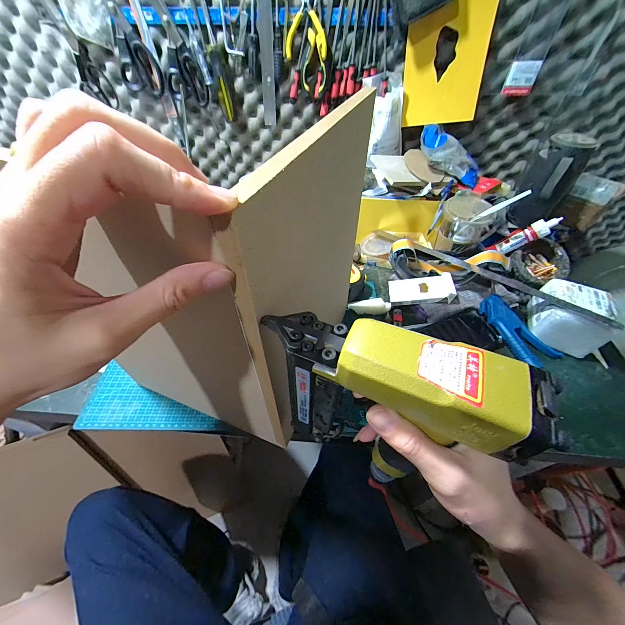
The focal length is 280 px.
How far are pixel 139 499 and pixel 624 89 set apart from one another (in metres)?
1.196

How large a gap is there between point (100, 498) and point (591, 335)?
2.796ft

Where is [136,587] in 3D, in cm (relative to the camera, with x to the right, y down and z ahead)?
(-25.4, 39.6, 40.3)

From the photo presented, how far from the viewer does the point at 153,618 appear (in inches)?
15.30

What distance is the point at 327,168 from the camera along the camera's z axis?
35.8 centimetres

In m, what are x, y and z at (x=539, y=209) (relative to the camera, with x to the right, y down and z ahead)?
(0.416, -0.189, 0.513)

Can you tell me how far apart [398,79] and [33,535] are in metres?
1.302

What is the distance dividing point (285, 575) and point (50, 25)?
132.8cm

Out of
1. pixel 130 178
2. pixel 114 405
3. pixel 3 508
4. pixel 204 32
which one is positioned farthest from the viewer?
pixel 3 508

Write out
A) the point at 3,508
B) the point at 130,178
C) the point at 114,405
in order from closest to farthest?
the point at 130,178 < the point at 114,405 < the point at 3,508

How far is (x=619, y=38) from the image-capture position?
47.2cm

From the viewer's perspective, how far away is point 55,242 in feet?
0.317

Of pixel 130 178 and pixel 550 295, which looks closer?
pixel 130 178

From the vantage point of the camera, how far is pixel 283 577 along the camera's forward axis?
74.1cm

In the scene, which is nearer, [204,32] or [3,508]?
[204,32]

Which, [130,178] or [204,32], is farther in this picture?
[204,32]

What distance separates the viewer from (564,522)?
0.958 metres

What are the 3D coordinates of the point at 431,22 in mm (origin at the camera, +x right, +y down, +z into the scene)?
(206, -499, 482)

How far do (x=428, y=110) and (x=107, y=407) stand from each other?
0.777 m

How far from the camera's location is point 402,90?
54.7 cm

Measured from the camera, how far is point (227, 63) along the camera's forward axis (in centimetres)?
55.5

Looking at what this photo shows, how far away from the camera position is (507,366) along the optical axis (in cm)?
13.6

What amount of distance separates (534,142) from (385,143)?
1.069 feet
